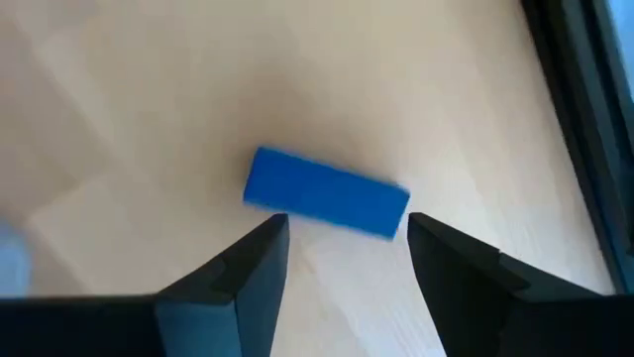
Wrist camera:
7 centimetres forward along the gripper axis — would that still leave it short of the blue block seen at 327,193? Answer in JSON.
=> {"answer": false}
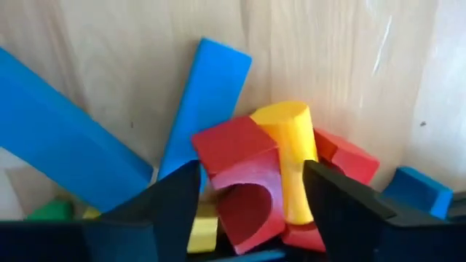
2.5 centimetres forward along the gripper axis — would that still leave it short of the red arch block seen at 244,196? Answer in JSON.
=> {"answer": false}
